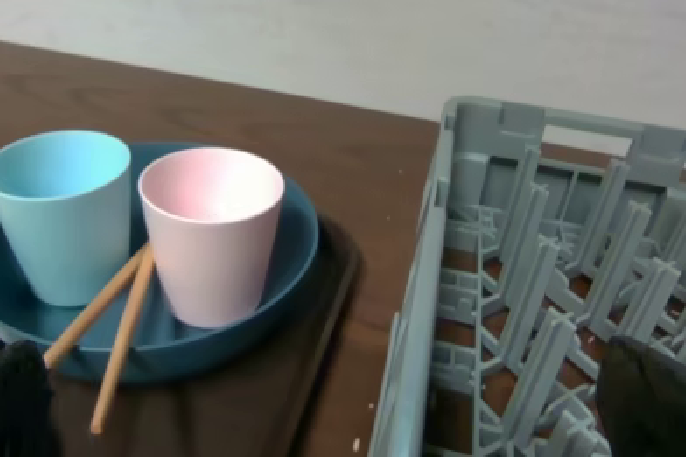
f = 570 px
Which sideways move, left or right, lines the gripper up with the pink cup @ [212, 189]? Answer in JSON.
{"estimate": "left"}
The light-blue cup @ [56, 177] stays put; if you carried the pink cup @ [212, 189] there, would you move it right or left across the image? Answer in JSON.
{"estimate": "left"}
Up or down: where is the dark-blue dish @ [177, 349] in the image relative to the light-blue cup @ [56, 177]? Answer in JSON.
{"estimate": "down"}
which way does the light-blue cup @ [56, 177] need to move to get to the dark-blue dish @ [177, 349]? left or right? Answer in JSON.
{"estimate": "right"}
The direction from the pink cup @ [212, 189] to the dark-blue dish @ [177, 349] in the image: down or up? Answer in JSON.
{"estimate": "down"}
